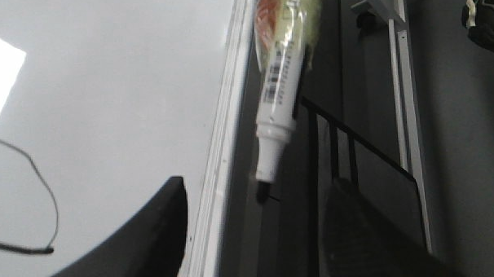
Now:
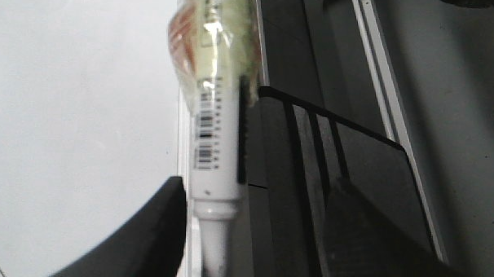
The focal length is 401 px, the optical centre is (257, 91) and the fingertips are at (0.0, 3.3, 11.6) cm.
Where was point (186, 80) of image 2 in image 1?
[265, 42]
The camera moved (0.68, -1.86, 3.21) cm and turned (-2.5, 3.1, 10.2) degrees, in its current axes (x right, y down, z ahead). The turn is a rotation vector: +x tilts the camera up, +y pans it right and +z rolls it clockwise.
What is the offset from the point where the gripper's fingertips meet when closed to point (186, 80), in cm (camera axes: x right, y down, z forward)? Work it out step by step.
In image 1: (265, 42)
Lens distortion: small
Corrected for the turn = (265, 42) rotated by (2.5, -3.1, -10.2) degrees = (233, 25)
Parallax in y = 25 - 80 = -55 px
Pixels from centre = 25 - 91 = -66 px
Depth = (focal length · move down - pixels from centre · move ahead) / parallax = (401 · (-1.86) - (-66) · 3.21) / (-55) = (-745.86 - (-211.86)) / (-55) = -534 / (-55) = 9.7 cm
Right of the camera = (x - centre x) · depth / focal length = (186 - 257) · 9.7 / 401 = -1.7 cm
Down from the camera = (y - centre y) · depth / focal length = (80 - 91) · 9.7 / 401 = -0.3 cm
Offset = (right, down, depth) - fingertips = (-1.7, -0.3, 9.7) - (0.0, 3.3, 11.6) = (-1.7, -3.6, -1.9) cm
Between the fingers? no
